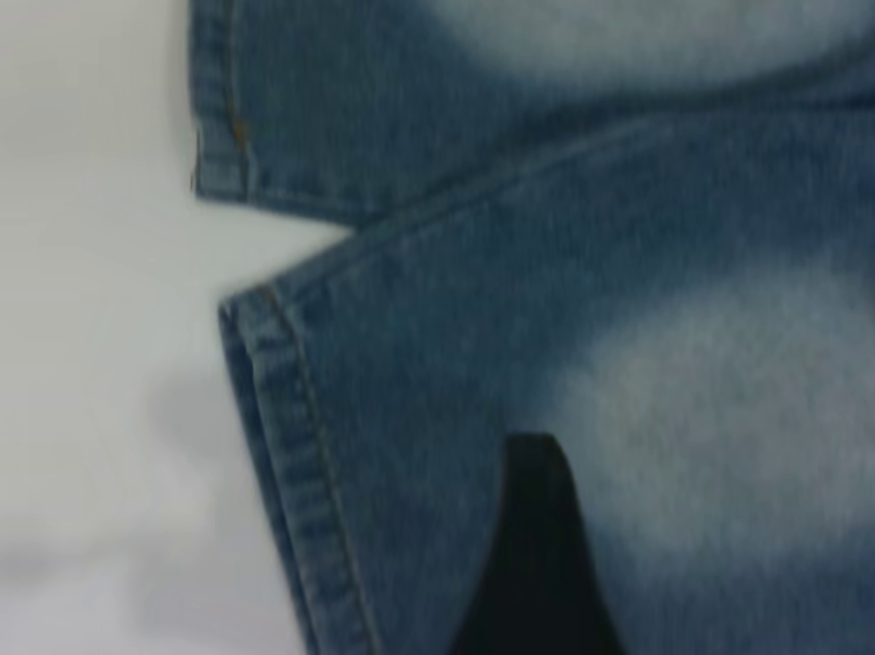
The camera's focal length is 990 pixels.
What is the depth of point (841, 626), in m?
0.29
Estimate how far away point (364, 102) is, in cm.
29.9
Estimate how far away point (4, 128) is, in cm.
29.2
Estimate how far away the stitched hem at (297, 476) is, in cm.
28.1
